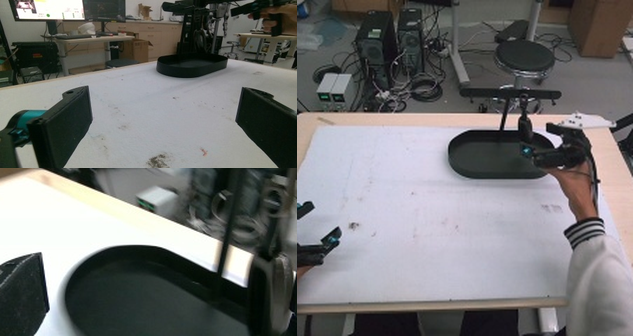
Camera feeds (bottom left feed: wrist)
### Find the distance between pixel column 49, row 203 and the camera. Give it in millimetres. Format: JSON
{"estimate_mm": 512}

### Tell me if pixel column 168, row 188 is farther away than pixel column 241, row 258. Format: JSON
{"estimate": true}

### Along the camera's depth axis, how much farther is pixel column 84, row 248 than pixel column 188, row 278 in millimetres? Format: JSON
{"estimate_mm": 62}

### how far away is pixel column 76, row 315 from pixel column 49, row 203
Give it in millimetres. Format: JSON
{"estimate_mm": 304}

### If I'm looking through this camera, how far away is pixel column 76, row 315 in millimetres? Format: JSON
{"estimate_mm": 289}

